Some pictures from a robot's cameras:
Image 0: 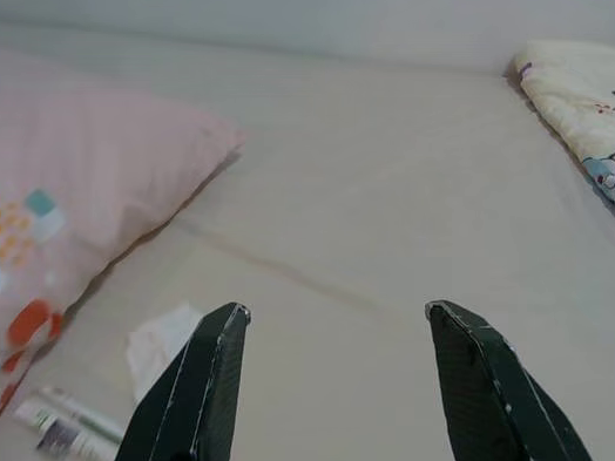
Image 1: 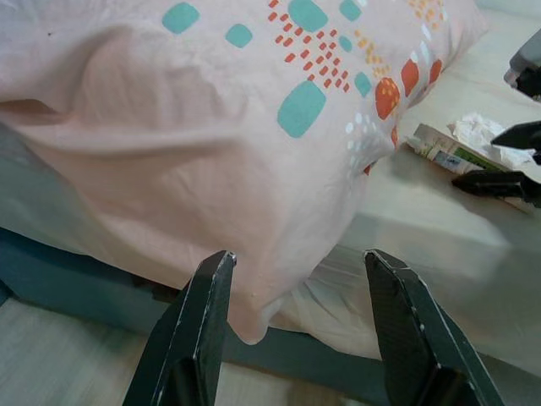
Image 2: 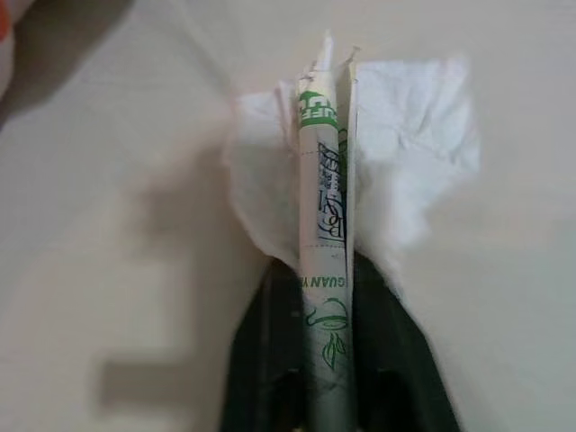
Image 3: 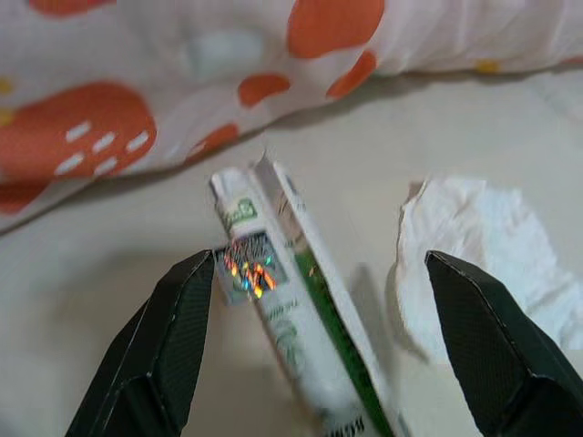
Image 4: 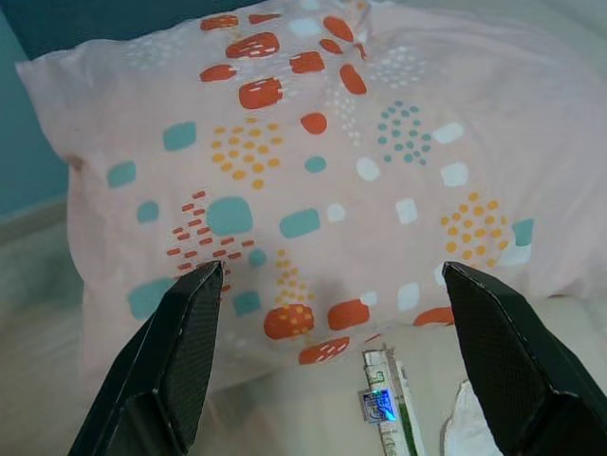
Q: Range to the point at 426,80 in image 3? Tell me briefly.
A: About 24.8 centimeters.
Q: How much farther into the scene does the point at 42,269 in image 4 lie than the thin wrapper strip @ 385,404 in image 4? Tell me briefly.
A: Something like 52.6 centimeters.
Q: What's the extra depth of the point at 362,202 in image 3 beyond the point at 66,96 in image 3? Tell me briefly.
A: 7.4 centimeters, approximately.
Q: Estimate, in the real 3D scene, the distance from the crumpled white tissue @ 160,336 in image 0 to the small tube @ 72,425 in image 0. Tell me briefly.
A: 10.3 centimeters or so.
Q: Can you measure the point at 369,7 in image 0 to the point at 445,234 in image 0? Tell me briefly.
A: Somewhere around 51.1 centimeters.
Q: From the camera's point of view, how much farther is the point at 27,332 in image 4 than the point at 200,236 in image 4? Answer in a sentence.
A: The point at 27,332 in image 4 is farther by 55.0 centimeters.
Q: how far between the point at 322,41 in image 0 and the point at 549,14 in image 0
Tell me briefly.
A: Straight line: 43.3 centimeters.
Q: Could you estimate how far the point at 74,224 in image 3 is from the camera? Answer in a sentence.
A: It's 14.2 centimeters away.
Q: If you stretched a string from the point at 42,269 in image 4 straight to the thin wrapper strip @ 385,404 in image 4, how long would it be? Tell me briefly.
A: Roughly 83.6 centimeters.
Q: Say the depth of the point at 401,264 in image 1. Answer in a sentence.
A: The depth is 9.4 centimeters.
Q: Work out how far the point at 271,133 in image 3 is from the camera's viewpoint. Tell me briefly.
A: Around 18.8 centimeters.
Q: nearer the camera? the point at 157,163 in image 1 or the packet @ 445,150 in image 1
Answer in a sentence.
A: It looks like the point at 157,163 in image 1 is nearer.
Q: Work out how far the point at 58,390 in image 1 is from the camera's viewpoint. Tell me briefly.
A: 54.7 centimeters or so.
